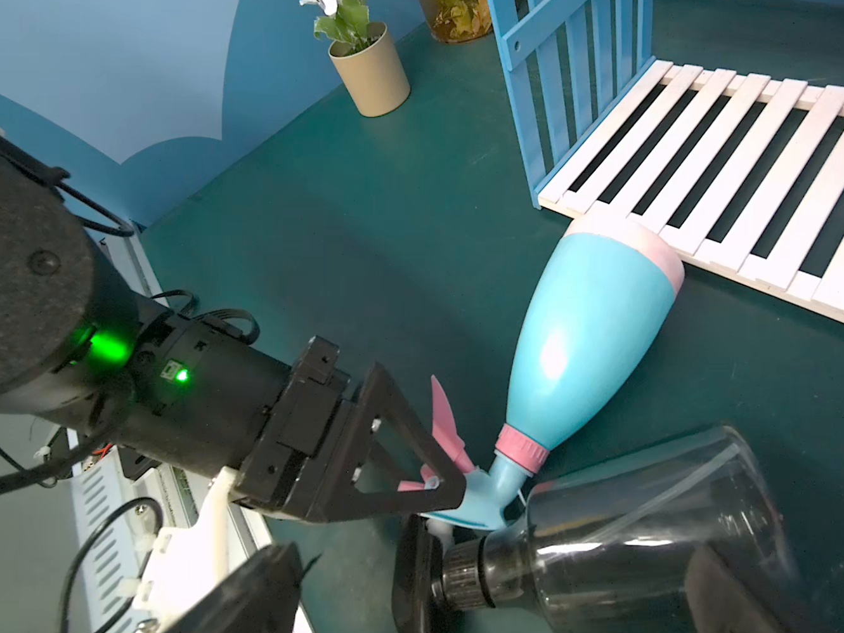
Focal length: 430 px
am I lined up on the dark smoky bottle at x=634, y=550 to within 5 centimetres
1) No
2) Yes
1
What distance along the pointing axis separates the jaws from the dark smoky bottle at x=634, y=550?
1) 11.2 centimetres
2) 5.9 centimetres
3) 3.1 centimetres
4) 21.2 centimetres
2
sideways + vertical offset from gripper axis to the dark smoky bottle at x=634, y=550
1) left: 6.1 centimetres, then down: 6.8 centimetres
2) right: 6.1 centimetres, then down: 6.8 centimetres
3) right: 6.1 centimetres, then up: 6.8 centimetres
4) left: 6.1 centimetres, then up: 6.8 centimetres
2
